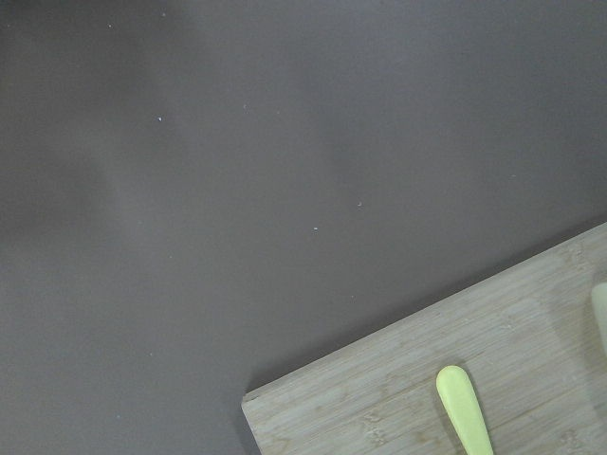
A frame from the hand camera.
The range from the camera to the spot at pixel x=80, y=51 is 31 cm.
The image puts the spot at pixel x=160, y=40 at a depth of 32 cm.
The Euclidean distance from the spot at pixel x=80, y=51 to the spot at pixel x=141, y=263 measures 16 cm.
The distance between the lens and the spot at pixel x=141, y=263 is 30 cm.
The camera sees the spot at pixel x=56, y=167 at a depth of 30 cm.
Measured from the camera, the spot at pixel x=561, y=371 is 29 cm away.
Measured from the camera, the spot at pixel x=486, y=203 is 32 cm away.
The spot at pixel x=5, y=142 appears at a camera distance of 30 cm.
